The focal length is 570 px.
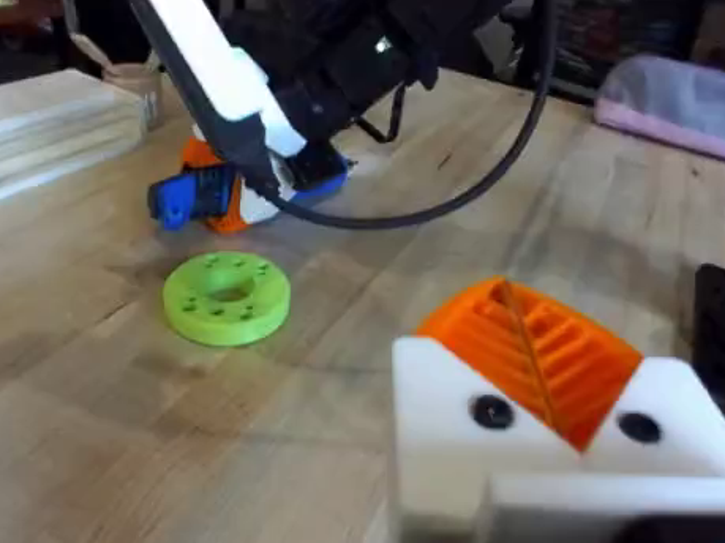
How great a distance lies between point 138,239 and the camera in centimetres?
48.0

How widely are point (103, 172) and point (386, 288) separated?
12.09 inches

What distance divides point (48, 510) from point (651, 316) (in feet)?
1.461

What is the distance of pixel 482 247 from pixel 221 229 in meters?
0.234

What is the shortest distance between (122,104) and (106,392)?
0.353m

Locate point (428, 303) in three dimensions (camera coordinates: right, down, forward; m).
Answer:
(0.052, 0.026, 0.453)

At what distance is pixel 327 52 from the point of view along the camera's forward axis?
389mm

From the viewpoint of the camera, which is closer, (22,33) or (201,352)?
(201,352)

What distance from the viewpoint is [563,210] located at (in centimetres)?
60.4

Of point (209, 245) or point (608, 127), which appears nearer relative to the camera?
point (209, 245)

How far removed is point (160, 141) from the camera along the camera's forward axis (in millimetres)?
629

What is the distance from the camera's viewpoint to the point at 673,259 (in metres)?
0.550

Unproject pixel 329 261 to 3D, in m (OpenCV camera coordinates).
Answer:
(-0.028, -0.009, 0.485)

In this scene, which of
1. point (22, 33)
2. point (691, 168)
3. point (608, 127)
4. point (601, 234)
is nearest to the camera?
point (601, 234)

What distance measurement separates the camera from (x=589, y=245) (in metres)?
0.554

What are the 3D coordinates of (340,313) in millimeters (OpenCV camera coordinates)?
(-17, 32, 432)

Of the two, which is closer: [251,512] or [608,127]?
[251,512]

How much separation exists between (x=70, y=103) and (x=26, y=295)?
0.778ft

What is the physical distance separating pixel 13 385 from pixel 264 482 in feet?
0.547

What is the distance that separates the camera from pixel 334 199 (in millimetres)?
567

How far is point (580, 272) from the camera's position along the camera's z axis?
0.514 m

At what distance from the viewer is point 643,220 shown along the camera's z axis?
0.609 meters

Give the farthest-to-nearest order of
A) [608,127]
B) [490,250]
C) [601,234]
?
[608,127] → [601,234] → [490,250]
